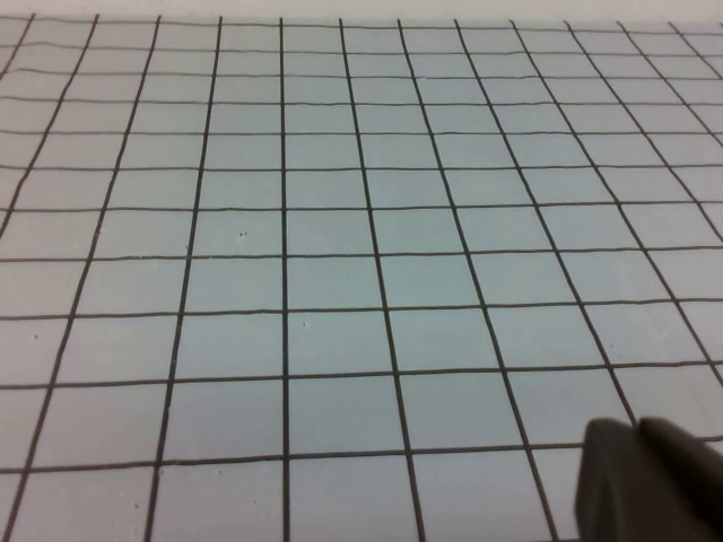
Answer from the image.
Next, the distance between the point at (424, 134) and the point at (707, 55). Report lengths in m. Best guess: 0.283 m.
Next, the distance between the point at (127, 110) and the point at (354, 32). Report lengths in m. Best guess: 0.202 m.
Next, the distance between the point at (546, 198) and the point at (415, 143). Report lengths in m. Best guess: 0.093 m.
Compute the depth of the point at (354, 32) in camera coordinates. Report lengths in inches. The camera is 21.9 in from the point at (354, 32).
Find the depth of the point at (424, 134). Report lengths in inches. Somewhere near 18.1 in.
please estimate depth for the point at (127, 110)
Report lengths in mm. Maybe 453 mm.
